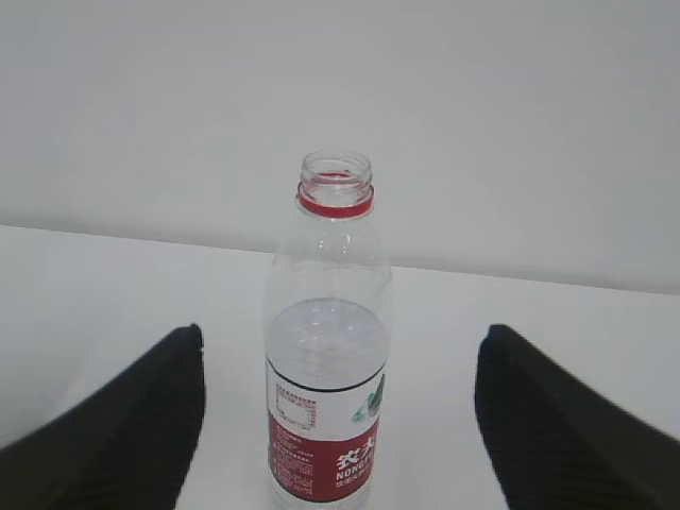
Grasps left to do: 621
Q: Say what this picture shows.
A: A clear plastic bottle with a red and white label and no cap stands upright on a white surface, between two dark gripper fingers.
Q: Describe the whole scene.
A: An uncapped clear bottle, partly filled with clear liquid, stands on a plain white surface in front of a pale grey background. Its label is red and clear or white with Chinese characters, and a red ring sits around its neck. Two dark, blurry gripper fingers reach in from the lower left and lower right, one on each side of the bottle.
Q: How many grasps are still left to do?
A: There are 621 grasps left to do.
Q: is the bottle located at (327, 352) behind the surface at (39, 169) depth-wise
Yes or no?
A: no
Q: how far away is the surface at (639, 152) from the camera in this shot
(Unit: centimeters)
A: 45 centimetres
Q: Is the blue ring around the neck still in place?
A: There is a ring around the bottle's neck, but it is red, not blue.
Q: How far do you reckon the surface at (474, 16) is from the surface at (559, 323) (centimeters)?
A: 27 centimetres
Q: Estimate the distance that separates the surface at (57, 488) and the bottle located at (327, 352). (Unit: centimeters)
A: 17 centimetres
